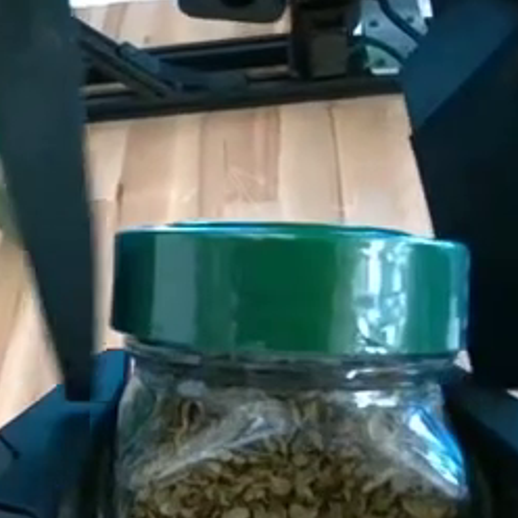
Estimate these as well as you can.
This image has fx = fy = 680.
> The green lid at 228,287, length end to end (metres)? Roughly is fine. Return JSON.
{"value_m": 0.04}
